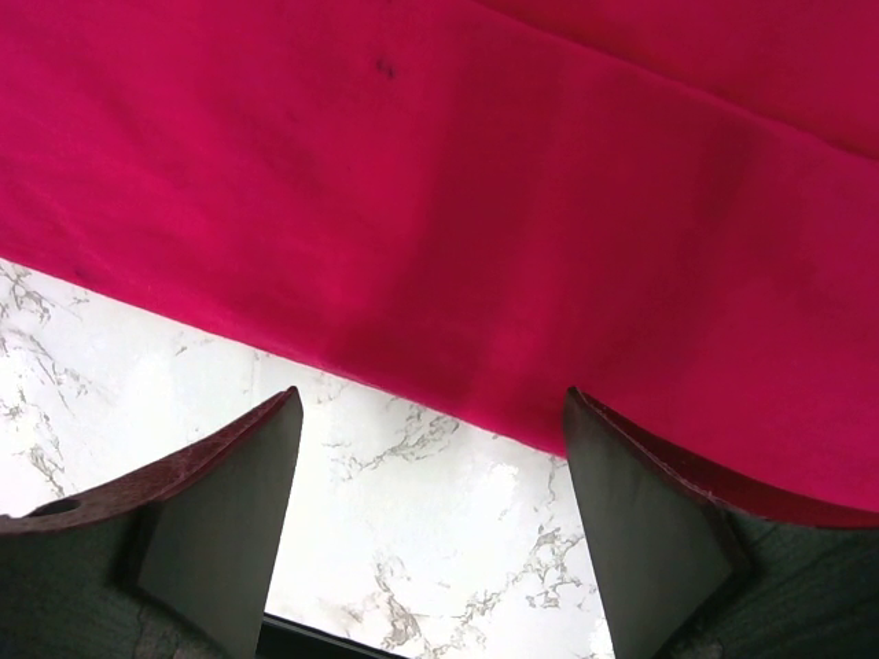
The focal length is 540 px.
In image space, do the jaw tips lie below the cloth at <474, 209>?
yes
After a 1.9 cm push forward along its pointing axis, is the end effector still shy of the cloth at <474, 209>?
yes
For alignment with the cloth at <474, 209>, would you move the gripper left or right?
right
